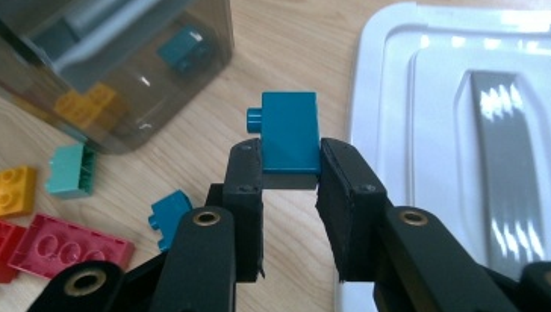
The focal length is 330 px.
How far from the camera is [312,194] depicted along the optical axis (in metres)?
0.198

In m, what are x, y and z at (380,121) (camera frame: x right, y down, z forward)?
(0.065, -0.021, 0.206)

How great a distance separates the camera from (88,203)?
20.6 cm

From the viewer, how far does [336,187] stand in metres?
0.085

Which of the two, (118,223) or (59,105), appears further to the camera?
(118,223)

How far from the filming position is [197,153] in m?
0.215

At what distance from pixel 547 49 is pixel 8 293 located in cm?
36.8

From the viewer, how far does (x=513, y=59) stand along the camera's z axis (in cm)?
21.7

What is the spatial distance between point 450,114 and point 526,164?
0.047 metres

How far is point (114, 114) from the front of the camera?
176 mm

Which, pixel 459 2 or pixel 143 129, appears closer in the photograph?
pixel 143 129

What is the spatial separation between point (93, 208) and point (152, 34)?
0.135m

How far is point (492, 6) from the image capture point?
0.245 meters

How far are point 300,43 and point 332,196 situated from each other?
0.599 ft

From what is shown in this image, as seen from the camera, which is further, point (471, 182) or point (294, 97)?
point (471, 182)

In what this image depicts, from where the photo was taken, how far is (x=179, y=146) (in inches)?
8.58

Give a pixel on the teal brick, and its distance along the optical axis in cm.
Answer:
(289, 131), 11.7 cm

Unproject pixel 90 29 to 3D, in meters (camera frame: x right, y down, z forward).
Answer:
(-0.069, -0.047, 0.118)
